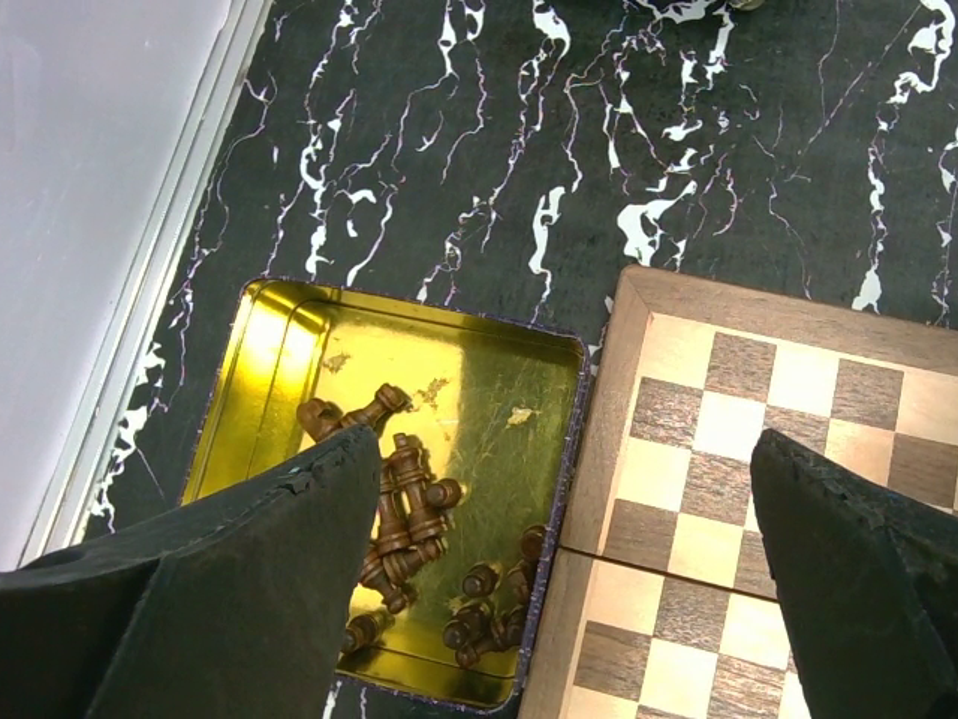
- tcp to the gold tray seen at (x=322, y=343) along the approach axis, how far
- 0.156 m
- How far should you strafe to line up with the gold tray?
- 0.137 m left
